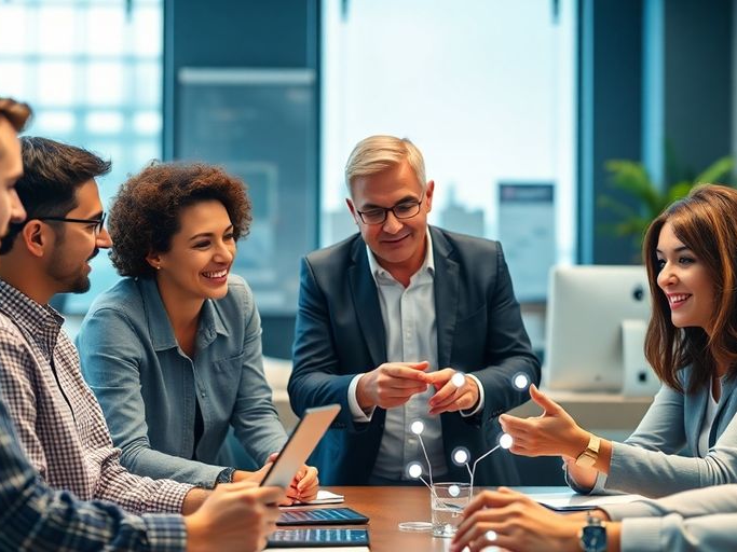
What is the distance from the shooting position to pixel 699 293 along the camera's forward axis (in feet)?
7.89

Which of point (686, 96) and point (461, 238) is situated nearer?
point (461, 238)

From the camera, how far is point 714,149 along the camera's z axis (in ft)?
27.3

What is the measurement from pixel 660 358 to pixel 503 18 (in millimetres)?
6573

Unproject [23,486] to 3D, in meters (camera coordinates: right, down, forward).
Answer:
(-0.46, 0.28, 1.46)

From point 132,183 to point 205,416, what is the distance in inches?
25.5

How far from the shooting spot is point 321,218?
8.73m

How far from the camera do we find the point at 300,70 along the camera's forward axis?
859 cm

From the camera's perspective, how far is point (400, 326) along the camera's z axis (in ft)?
10.0

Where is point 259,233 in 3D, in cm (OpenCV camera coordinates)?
(-87, -34, 864)

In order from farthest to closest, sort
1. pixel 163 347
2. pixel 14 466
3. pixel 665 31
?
1. pixel 665 31
2. pixel 163 347
3. pixel 14 466

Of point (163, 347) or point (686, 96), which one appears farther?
point (686, 96)

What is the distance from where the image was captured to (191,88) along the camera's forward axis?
27.8ft

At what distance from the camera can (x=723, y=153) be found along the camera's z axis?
8323 millimetres

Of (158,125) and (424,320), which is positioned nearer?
(424,320)

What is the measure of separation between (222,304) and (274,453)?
0.44 meters

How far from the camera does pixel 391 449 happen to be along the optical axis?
2.96 meters

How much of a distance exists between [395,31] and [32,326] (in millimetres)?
7086

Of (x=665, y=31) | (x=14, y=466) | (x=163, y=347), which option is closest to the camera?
(x=14, y=466)

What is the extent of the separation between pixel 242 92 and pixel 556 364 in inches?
193

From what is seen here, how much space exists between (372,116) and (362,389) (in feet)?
20.5

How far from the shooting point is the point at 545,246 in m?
8.67

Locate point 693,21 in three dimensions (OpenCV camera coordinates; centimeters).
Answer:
(253, -199, 833)
